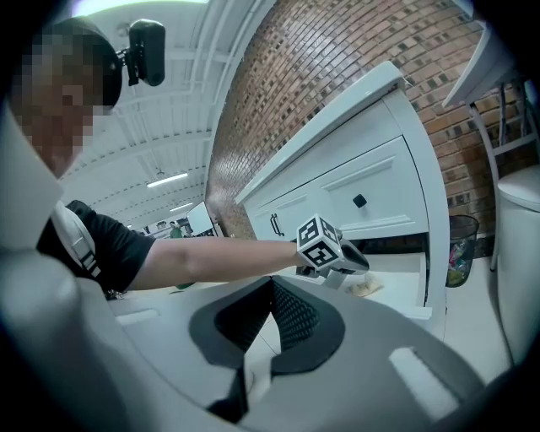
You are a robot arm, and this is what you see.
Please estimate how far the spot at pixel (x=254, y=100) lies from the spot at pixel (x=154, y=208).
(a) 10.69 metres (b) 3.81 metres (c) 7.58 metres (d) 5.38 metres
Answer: (d)
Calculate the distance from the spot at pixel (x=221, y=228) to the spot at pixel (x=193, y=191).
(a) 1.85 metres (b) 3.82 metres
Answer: (a)
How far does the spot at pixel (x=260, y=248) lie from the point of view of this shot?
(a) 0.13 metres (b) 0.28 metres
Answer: (b)
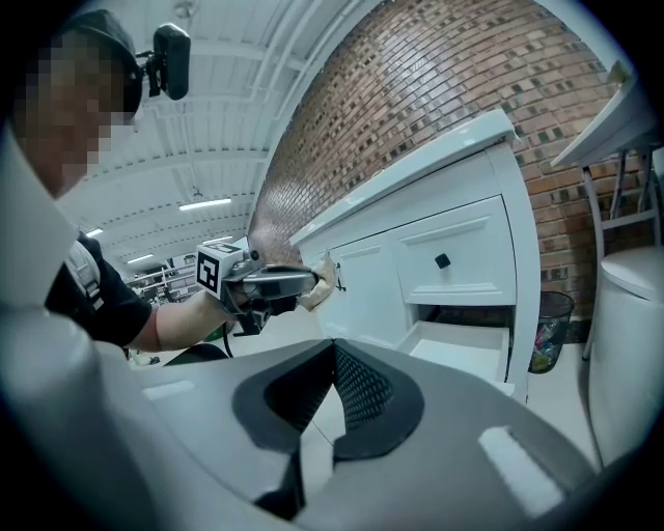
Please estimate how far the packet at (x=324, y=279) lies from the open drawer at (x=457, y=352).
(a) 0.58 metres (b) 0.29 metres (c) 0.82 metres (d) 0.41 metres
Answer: (d)
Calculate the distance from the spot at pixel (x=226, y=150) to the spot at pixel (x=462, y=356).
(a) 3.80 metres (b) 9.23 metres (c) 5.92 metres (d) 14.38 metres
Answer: (a)
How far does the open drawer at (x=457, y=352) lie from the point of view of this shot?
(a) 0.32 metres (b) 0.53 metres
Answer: (a)
